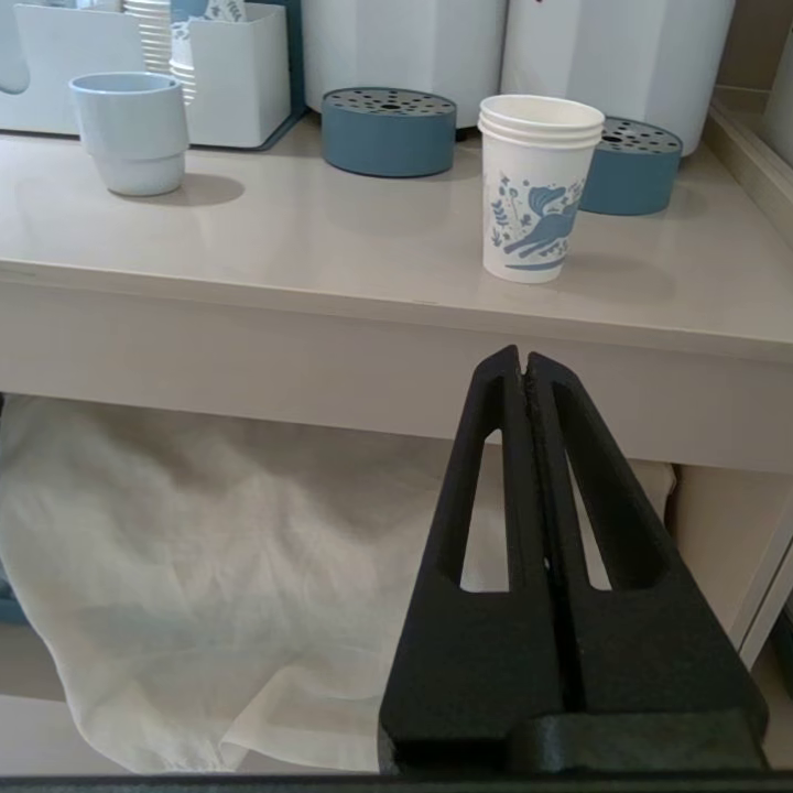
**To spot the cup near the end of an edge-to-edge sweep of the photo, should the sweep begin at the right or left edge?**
right

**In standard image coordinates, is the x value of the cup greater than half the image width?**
no

